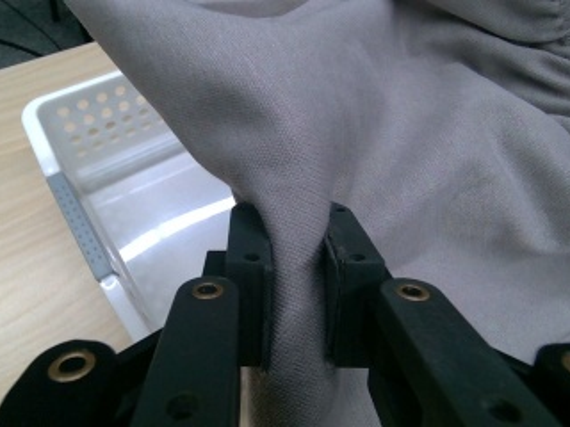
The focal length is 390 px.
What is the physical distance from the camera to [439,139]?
151 mm

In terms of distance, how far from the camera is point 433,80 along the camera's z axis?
0.174 m

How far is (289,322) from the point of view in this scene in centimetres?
8.2

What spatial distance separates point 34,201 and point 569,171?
351 millimetres

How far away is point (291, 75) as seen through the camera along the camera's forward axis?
0.092m

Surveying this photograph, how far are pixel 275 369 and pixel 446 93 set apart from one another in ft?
0.464

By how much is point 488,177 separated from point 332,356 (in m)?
0.103

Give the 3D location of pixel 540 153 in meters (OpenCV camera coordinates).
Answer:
(0.093, -0.022, 0.148)

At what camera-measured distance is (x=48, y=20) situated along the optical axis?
1.279 meters

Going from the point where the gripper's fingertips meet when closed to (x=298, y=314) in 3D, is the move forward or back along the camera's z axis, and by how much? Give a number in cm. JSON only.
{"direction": "back", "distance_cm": 3.1}

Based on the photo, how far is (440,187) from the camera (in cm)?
14.5

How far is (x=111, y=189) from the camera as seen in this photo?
1.065 ft

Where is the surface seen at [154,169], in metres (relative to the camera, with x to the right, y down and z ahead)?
(-0.119, -0.040, 0.342)

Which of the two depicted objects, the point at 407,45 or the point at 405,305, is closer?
the point at 405,305

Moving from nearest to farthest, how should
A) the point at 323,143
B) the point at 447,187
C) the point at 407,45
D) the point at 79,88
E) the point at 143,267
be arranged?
the point at 323,143, the point at 447,187, the point at 407,45, the point at 79,88, the point at 143,267

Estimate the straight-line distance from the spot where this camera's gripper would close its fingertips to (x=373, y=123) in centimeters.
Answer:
6.1

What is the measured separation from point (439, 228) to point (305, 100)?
0.086 m

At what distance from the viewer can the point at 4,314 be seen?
26.5 cm

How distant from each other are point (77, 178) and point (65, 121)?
2.26 inches

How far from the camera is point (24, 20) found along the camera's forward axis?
125.9cm

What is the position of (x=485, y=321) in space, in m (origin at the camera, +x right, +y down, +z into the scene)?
(0.072, 0.039, 0.144)

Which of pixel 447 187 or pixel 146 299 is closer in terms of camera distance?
pixel 447 187

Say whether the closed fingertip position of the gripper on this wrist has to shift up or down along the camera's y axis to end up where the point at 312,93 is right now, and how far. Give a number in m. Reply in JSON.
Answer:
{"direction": "up", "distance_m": 0.037}

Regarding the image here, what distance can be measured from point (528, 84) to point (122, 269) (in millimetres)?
277

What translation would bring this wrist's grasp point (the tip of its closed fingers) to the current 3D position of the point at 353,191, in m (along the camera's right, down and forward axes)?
(0.023, -0.015, 0.025)

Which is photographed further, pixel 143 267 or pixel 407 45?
pixel 143 267

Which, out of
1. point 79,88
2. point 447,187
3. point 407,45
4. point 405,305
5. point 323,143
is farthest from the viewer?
point 79,88
